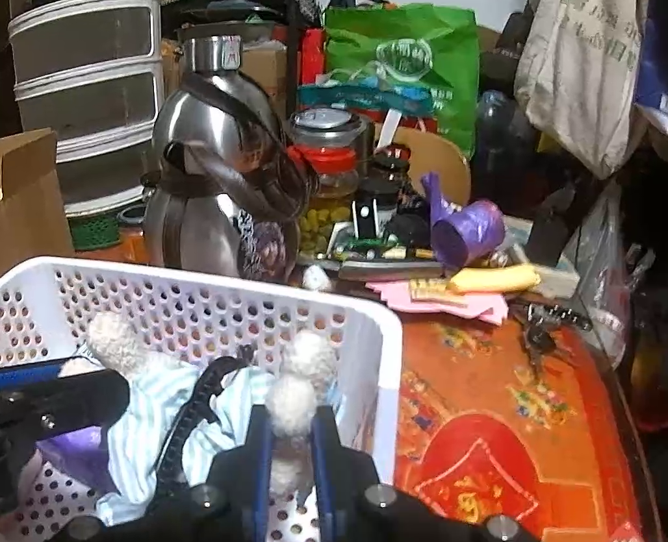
Prompt: which one is more distant the red patterned table seen at (509, 439) or the surface at (91, 341)
Reply in plain English.
Response: The red patterned table seen at (509, 439) sits farther back.

Prompt: Checking: how far is the red patterned table seen at (509, 439) from the surface at (631, 335)? Reply in plain English.
Response: Straight line: 517 mm.

Prompt: the depth at the surface at (578, 155)? Reply in plain English.
Response: Depth: 561 mm.

Prompt: From where this photo was taken, how far away is the surface at (487, 474)? Reply in plain English.
Response: Its depth is about 274 mm.

Prompt: Which is farther out, the surface at (631, 335) or the surface at (541, 264)? Reply in plain English.
Response: The surface at (631, 335), it's more distant.

